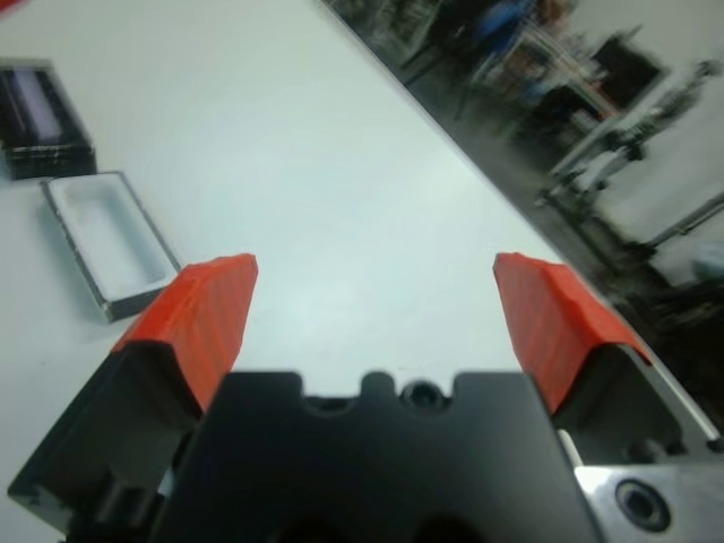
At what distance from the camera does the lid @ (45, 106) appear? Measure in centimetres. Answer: It's roughly 23.1 cm from the lens.
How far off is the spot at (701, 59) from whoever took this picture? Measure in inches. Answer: It's about 94.2 in away.
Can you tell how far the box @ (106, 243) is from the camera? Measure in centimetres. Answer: Roughly 22.3 cm from the viewpoint.
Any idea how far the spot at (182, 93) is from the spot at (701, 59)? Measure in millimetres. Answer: It's about 3688 mm.
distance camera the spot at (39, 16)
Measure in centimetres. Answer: It's about 31.3 cm away.
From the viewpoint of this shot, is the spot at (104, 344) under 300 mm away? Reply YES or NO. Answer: YES
